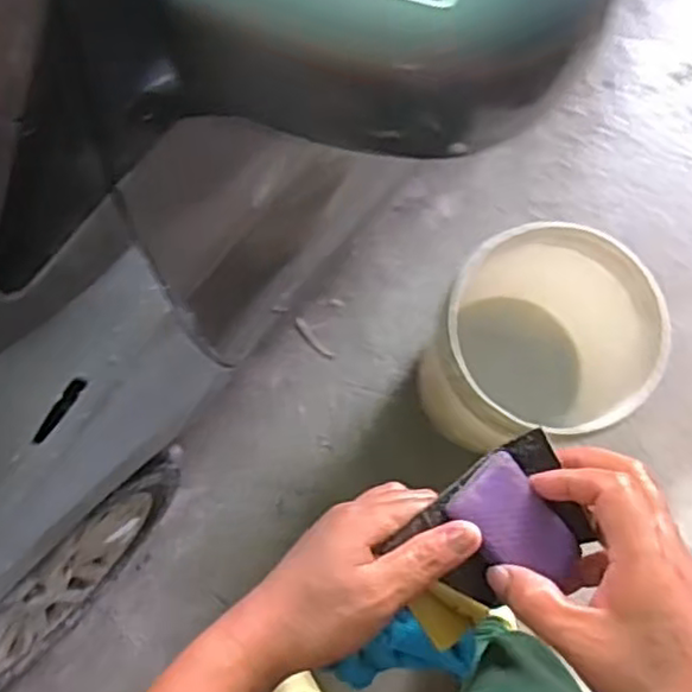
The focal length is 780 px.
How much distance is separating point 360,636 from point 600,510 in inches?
5.17

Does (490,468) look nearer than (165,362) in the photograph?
Yes

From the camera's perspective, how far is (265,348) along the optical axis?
1481 mm

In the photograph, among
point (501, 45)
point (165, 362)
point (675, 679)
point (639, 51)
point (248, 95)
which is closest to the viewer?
point (675, 679)

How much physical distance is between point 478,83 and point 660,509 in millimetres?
283

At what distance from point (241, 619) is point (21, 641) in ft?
3.198

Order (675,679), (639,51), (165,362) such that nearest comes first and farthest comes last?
(675,679) → (165,362) → (639,51)

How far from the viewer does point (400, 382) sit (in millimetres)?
1517

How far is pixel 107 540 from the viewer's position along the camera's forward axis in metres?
1.179

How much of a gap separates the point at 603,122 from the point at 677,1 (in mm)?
309

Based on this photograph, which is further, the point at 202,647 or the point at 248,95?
the point at 248,95

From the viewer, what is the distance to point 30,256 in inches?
21.99

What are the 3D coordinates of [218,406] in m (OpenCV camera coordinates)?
(-0.243, 0.121, 1.451)

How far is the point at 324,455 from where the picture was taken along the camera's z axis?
1488mm

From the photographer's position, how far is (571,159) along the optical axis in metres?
1.647

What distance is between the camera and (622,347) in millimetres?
1291

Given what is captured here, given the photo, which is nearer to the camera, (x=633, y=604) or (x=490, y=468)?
(x=633, y=604)

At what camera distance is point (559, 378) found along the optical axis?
1424 millimetres

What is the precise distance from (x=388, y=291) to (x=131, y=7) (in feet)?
3.556

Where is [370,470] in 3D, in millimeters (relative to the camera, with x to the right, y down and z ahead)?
(44, 249, 1496)

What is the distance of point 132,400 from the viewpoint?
0.770 meters

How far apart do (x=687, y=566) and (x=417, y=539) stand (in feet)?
0.408

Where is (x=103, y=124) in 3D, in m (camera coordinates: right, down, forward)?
(-0.167, -0.147, 0.543)
